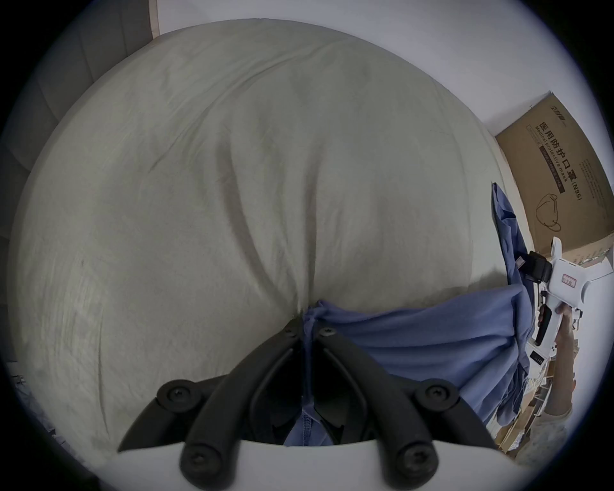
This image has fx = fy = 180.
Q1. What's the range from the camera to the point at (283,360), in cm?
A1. roughly 7.1cm

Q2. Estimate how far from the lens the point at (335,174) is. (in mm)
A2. roughly 116mm

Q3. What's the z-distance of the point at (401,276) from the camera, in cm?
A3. roughly 11.6cm

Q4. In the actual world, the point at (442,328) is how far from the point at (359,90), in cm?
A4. roughly 25.9cm

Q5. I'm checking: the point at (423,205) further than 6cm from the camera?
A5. yes

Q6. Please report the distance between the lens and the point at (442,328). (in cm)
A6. roughly 11.3cm

